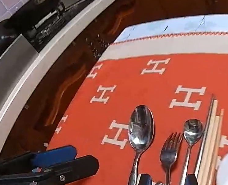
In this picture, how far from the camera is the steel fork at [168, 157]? 20 cm, roughly.
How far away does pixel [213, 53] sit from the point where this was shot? Somewhere near 30 cm.
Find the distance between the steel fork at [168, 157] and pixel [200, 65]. ~18 cm
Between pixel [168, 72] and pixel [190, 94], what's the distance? Roughly 7 cm in a straight line.
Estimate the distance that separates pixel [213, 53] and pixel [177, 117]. 15 cm or so.
